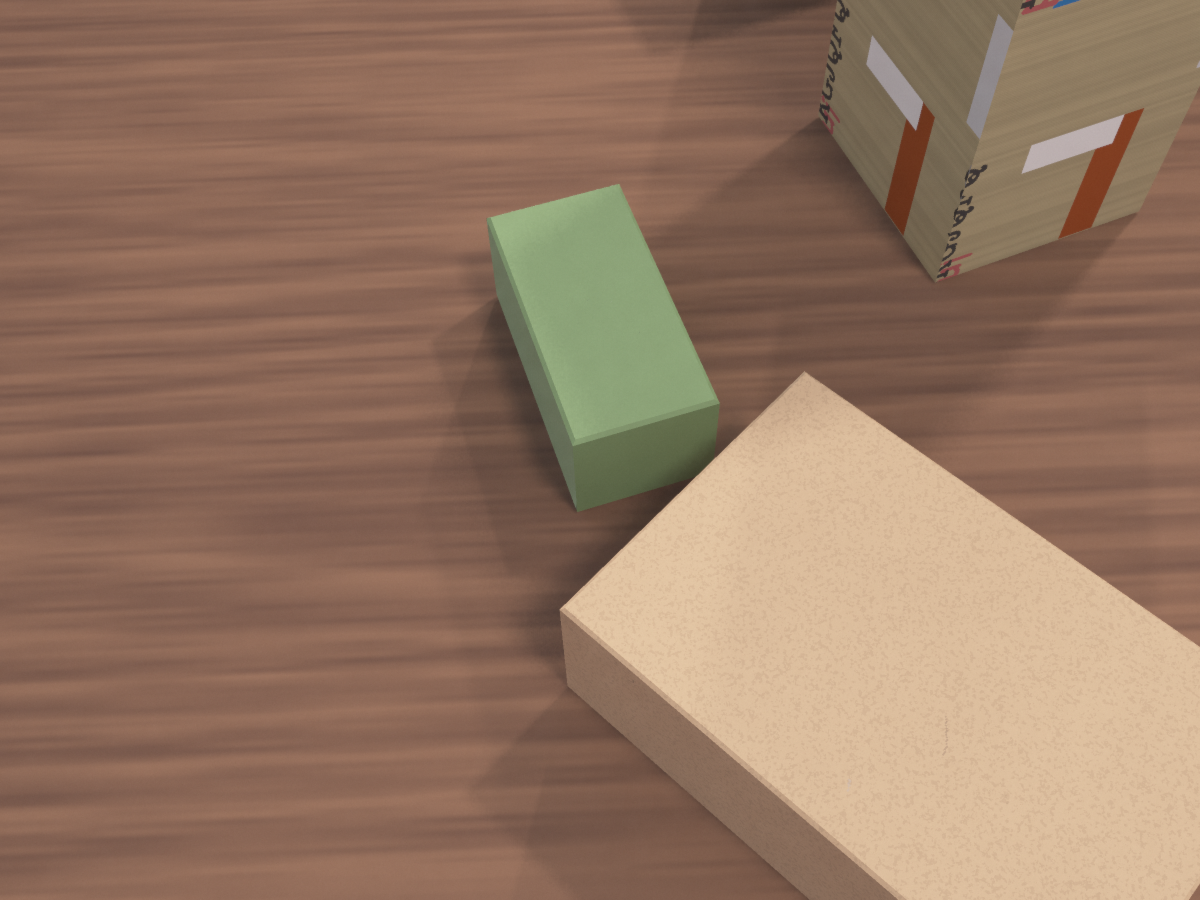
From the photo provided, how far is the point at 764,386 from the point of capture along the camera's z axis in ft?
1.139

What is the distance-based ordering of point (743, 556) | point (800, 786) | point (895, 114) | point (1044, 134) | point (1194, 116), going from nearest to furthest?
point (800, 786) → point (743, 556) → point (1044, 134) → point (895, 114) → point (1194, 116)

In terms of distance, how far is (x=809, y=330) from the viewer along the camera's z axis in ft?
1.170

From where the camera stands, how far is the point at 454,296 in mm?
365

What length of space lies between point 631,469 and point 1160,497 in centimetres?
13.2

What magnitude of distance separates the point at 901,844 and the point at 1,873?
190 millimetres

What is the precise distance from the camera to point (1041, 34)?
11.58 inches

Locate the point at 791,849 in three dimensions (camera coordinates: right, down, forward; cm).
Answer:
(3.8, 8.0, 26.3)

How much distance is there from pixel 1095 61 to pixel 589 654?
0.598 feet

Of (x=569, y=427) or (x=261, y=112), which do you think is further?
(x=261, y=112)

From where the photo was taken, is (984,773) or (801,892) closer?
(984,773)

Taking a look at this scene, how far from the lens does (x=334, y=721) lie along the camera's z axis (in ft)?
0.986

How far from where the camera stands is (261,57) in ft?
1.368

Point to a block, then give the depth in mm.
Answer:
[602, 347], 314 mm

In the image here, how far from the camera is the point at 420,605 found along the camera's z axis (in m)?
0.316

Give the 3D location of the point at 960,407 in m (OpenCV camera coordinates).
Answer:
(0.094, -0.011, 0.343)

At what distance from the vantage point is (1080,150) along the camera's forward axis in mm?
338

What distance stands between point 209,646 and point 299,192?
143 mm
